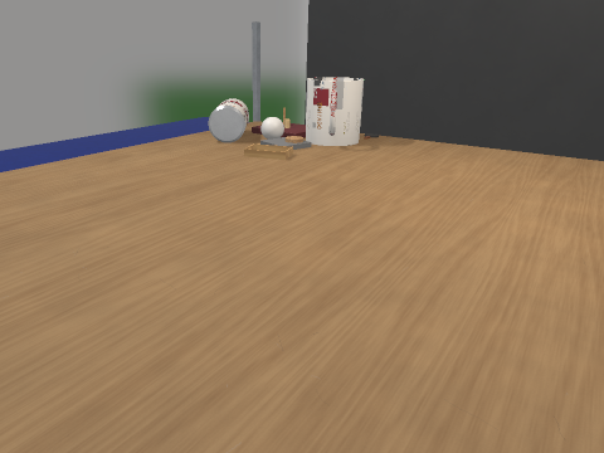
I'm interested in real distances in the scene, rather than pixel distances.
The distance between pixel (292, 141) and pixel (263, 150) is 6 centimetres.
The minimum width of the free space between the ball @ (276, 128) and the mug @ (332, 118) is 4 centimetres.
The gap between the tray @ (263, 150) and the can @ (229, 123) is 7 centimetres.
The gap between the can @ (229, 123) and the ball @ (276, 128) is 3 centimetres.
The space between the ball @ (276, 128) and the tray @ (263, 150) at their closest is 8 centimetres.
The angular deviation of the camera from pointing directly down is 68°.
